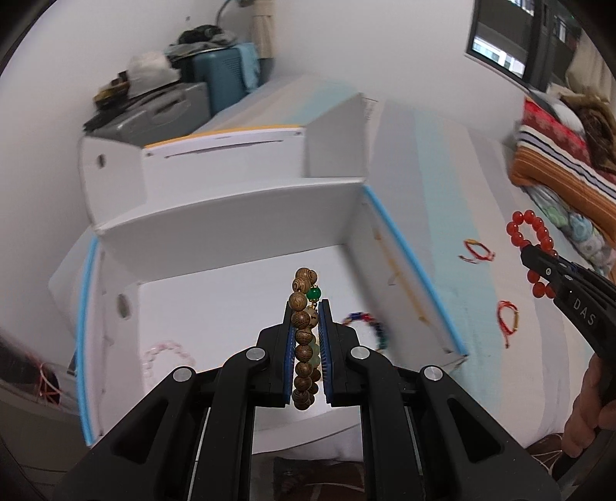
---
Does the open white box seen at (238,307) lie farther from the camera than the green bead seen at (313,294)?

yep

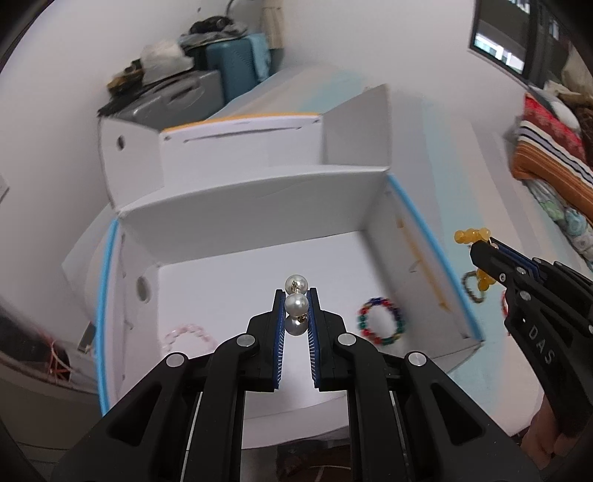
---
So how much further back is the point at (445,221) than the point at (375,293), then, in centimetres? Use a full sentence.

Relative to the point at (375,293), the point at (445,221) is further back by 9.5 centimeters.

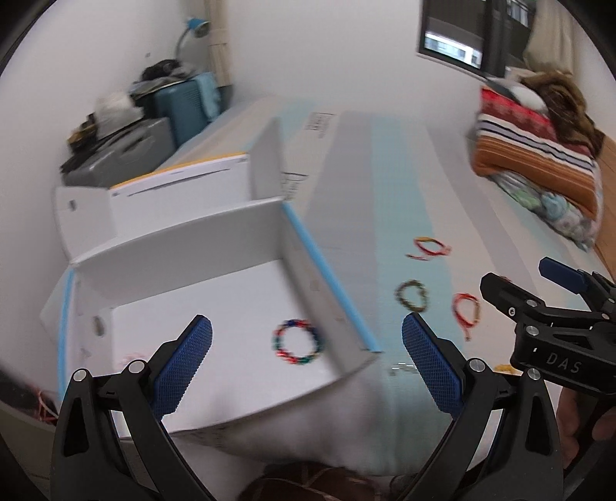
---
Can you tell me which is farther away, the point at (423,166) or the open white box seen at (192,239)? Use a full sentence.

In this photo, of the point at (423,166) and the open white box seen at (192,239), the more distant one is the point at (423,166).

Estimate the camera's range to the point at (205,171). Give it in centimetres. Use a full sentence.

The camera sees the point at (205,171) at a depth of 45.9 centimeters.

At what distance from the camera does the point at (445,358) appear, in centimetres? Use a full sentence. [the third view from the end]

Seen from the camera, the point at (445,358) lies at a depth of 17.9 centimeters.

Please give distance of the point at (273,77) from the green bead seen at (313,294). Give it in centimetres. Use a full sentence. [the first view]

The green bead seen at (313,294) lies at a distance from the point at (273,77) of about 135.0 centimeters.

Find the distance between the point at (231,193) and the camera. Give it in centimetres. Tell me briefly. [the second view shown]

The depth of the point at (231,193) is 23.1 centimeters.

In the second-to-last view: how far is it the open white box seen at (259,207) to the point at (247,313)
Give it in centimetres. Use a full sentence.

From the open white box seen at (259,207) to the point at (247,313) it is 12.9 centimeters.

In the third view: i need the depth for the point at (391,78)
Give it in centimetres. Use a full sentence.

From where the picture was taken, the point at (391,78) is about 89.3 centimeters away.

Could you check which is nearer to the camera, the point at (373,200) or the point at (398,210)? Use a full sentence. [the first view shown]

Of the point at (398,210) and the point at (373,200), the one nearer the lens is the point at (373,200).

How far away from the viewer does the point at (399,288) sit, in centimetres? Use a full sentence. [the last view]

The image puts the point at (399,288) at a depth of 36.6 centimeters.

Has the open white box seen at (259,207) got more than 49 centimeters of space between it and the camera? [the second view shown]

nope

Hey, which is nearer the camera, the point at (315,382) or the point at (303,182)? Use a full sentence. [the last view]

For the point at (315,382) versus the point at (303,182), closer to the camera is the point at (315,382).

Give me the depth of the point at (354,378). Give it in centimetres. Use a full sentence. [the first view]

Relative to the camera, the point at (354,378) sits at a depth of 6.8 centimeters.

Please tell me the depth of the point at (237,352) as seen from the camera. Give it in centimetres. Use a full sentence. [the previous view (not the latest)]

Measured from the camera, the point at (237,352) is 6.9 centimeters away.

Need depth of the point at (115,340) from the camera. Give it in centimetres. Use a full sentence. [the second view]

The point at (115,340) lies at roughly 14.8 centimeters from the camera.

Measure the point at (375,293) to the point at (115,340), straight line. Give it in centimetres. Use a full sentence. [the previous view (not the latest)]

The segment joining the point at (375,293) and the point at (115,340) has a length of 31.0 centimeters.

